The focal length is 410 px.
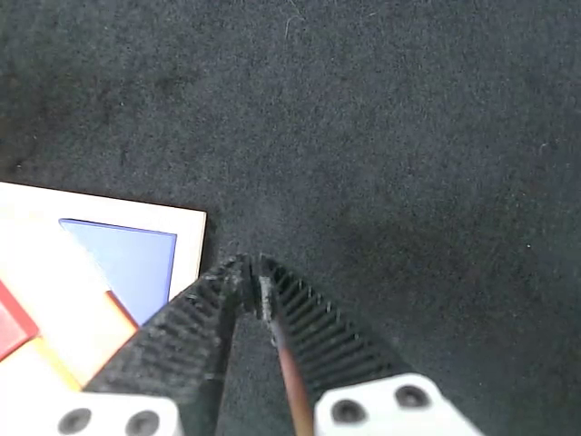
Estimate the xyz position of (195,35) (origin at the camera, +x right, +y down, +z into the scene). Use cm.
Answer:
(-3.8, -7.5, 17.6)

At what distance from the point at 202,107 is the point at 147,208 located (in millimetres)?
49

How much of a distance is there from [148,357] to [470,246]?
0.15 meters

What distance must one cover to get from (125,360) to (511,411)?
18.2 cm

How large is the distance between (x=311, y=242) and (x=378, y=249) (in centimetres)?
3.0

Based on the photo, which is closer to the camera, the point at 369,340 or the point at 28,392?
the point at 369,340

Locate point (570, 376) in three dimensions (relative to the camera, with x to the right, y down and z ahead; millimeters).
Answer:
(134, 77, 192)

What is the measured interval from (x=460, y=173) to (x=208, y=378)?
0.492 ft

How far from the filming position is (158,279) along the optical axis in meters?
0.17

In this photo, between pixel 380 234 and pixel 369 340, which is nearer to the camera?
pixel 369 340

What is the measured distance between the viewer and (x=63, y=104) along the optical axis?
17.2cm

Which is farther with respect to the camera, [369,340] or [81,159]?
[81,159]

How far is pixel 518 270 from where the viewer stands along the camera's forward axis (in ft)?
0.62

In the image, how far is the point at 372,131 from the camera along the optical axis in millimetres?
185

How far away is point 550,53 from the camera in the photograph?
189 millimetres

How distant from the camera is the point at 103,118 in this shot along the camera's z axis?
17.4 cm

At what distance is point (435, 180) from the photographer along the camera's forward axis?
0.19 metres

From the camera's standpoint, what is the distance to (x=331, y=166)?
18.4 cm

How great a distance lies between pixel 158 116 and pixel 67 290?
0.266ft

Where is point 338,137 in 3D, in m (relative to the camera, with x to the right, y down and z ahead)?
(0.024, -0.033, 0.184)

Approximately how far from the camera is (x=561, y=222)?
0.19m
